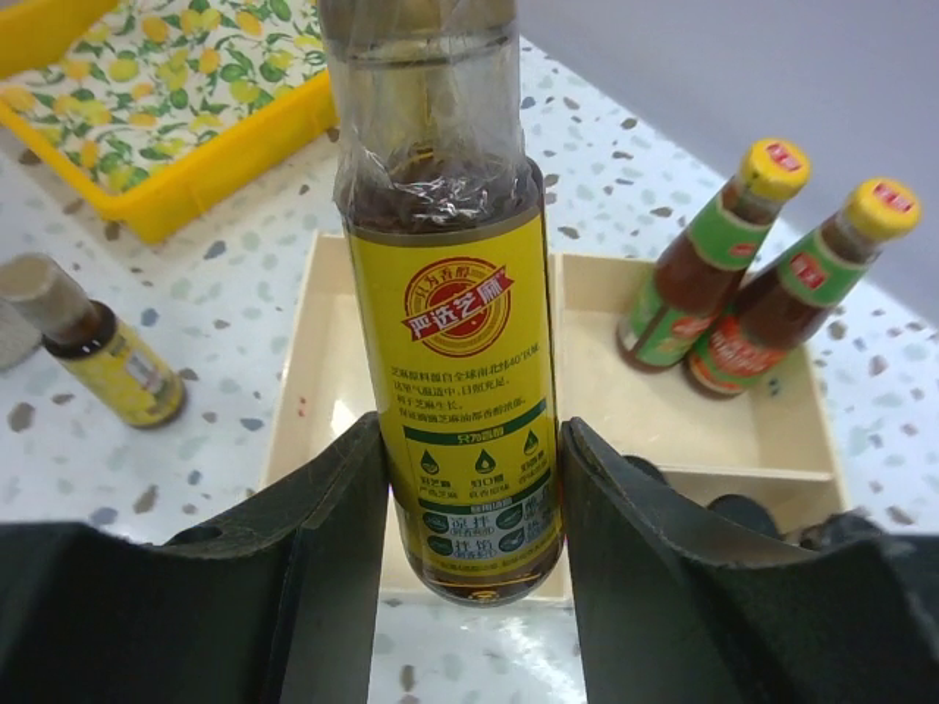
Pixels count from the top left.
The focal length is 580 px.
Question: The small yellow-labelled bottle at (106, 355) left of the gripper?
A. Yes B. No
Answer: A

Question: To get my fingers lined up with the yellow label at (455, 308), which way and how far do I move sideways?
Answer: 3 mm left

Question: What's the forward offset of the small yellow-labelled bottle at (106, 355) from the fingertips along the tool axis?
A. 30 mm B. 118 mm C. 233 mm D. 60 mm
Answer: B

Question: Give the depth of the yellow label at (455, 308) relative to the camera.
A. 210 mm B. 96 mm C. 44 mm D. 20 mm
Answer: B

